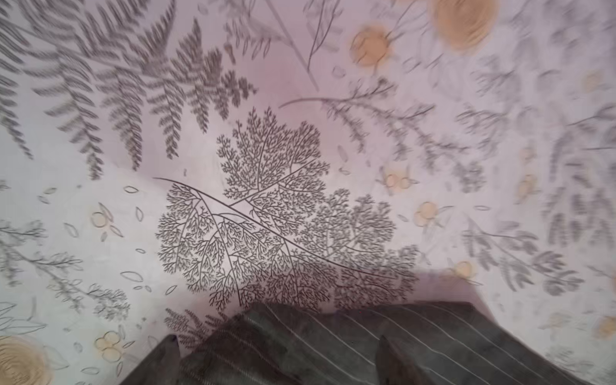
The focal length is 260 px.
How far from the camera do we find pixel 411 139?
0.509 ft

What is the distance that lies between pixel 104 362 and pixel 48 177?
0.097 meters

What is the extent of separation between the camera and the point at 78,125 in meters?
0.111

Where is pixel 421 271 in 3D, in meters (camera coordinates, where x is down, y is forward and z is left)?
(0.047, 0.170, -0.069)

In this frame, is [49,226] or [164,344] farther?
[49,226]

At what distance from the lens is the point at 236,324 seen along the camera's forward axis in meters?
0.135

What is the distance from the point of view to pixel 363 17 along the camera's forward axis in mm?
139

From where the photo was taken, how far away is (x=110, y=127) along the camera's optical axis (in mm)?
115

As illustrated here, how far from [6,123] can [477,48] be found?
23.9 centimetres

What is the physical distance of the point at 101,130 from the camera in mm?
114

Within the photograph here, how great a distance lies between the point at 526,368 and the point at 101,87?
29.7cm

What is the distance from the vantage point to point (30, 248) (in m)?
0.113

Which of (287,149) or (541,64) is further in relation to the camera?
(541,64)

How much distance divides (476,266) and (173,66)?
0.685 ft

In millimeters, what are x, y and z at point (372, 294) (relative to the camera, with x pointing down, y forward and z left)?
(59, 164, -38)

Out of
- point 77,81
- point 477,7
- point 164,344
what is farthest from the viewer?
point 477,7

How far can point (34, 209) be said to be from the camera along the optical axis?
4.37 inches
